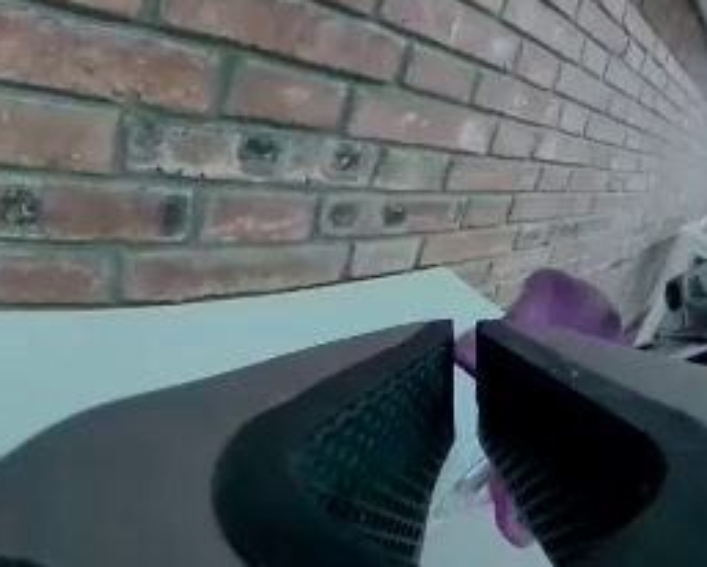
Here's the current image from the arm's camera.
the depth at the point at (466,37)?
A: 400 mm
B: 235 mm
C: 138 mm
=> A
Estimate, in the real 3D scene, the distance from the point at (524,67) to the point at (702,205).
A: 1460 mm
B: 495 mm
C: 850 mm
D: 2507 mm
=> D
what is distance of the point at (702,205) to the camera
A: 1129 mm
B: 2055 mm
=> B
